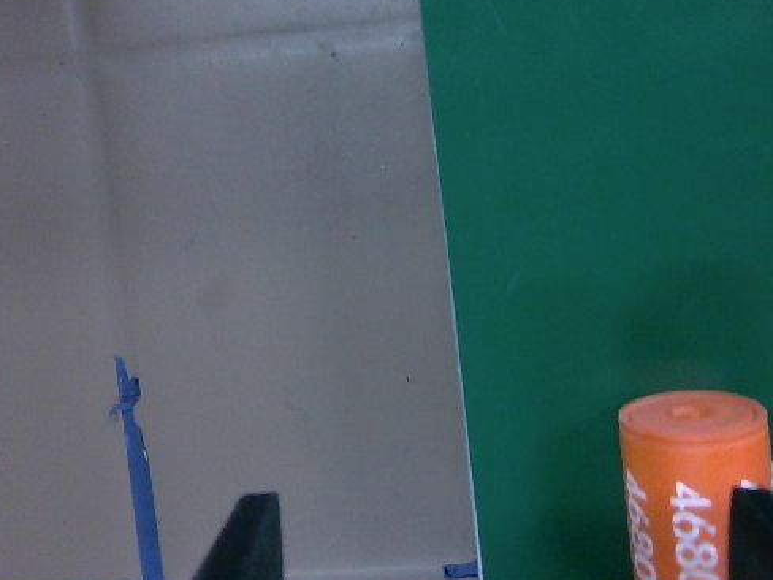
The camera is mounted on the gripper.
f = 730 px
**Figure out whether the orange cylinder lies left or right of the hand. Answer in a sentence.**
In this image, the orange cylinder sits on the gripper's right.

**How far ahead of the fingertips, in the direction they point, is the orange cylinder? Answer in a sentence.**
For the fingertips to be even with the orange cylinder, the arm must advance 4.1 cm.

